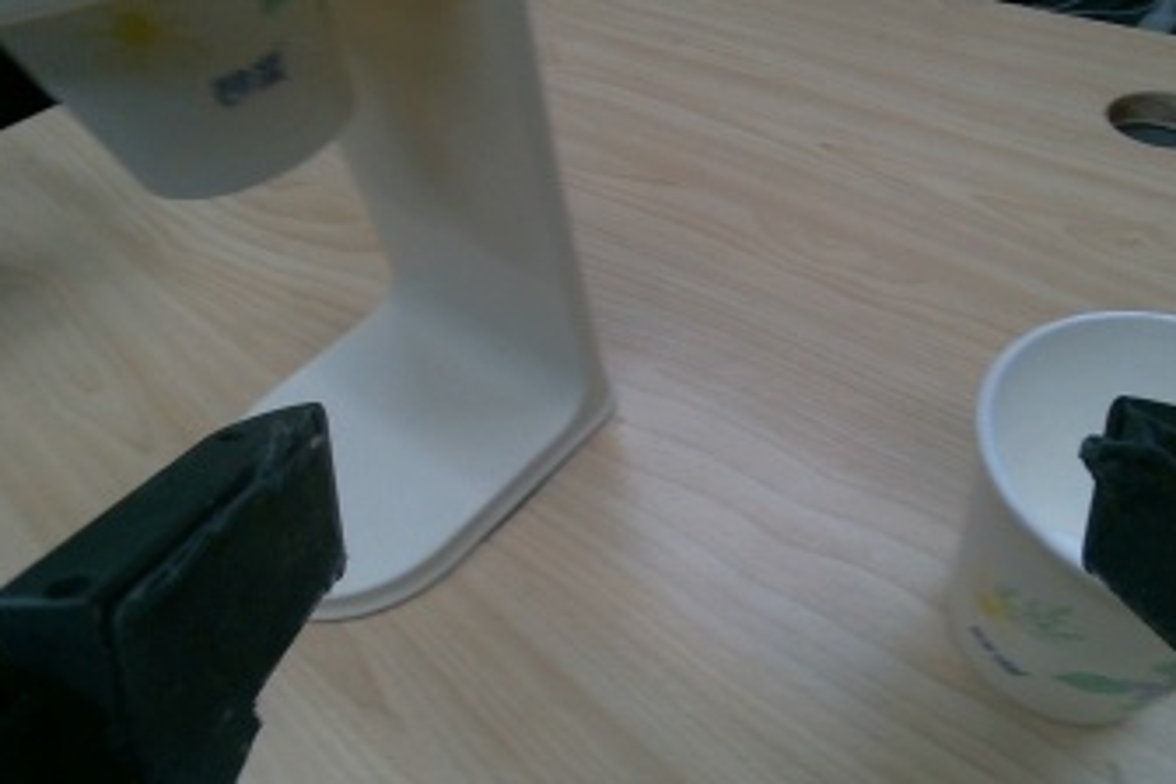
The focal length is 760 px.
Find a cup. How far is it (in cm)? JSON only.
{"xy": [194, 68], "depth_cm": 14.4}
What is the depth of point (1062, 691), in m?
0.171
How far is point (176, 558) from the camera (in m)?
0.060
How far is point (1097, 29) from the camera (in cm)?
41.2
